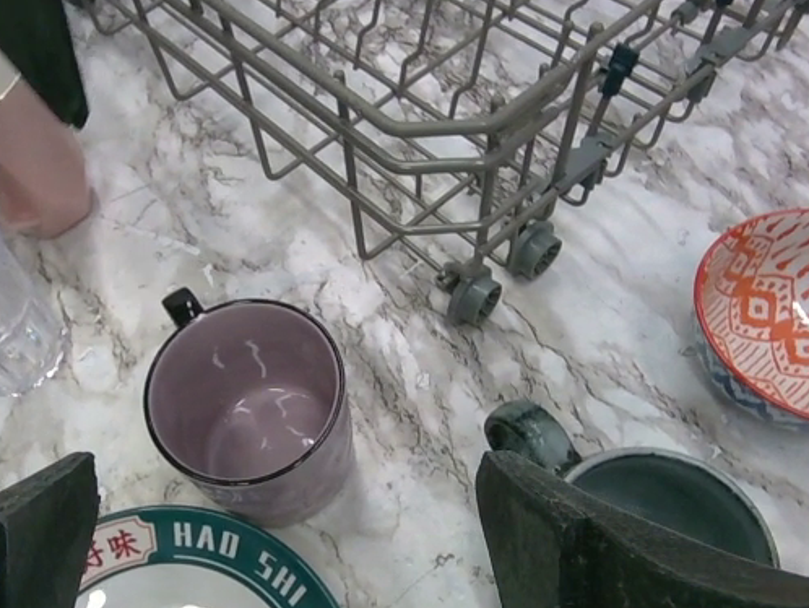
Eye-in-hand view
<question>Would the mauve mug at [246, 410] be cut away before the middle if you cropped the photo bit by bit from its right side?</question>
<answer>No.</answer>
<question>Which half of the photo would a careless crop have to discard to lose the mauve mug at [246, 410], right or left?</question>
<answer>Left.</answer>
